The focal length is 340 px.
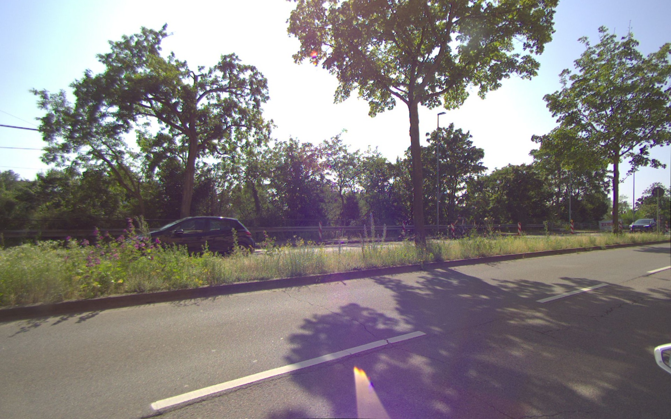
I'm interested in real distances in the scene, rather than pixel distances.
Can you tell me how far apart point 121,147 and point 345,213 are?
15.0m

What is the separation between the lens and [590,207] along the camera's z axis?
2517 inches

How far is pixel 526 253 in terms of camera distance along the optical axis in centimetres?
1211

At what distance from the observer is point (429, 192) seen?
3178 cm

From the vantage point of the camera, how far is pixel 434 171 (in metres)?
32.1

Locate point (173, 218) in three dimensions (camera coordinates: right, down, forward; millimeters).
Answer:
(-9526, 365, 19904)

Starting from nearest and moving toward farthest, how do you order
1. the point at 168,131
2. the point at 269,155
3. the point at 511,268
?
the point at 511,268
the point at 168,131
the point at 269,155

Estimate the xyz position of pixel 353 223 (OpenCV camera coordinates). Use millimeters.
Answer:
(1128, 801, 25498)

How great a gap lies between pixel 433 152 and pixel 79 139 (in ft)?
92.7

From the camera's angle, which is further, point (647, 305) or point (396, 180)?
point (396, 180)

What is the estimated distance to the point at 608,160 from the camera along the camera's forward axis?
2174cm

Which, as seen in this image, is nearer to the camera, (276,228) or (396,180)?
(276,228)

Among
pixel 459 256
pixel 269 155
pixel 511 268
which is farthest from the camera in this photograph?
pixel 269 155

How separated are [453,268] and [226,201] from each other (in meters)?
17.4

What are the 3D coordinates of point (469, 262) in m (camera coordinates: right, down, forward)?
(3.88, 1.42, 10.18)

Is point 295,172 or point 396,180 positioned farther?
point 396,180

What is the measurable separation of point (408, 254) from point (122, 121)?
17.3m

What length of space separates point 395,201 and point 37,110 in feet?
74.2

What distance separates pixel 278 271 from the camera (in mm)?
7421

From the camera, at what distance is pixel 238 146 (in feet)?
75.4

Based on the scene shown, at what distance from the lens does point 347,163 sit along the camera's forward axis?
24.9 m

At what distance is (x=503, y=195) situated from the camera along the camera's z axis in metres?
37.7

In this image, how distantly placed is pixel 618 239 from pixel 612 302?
49.3 ft
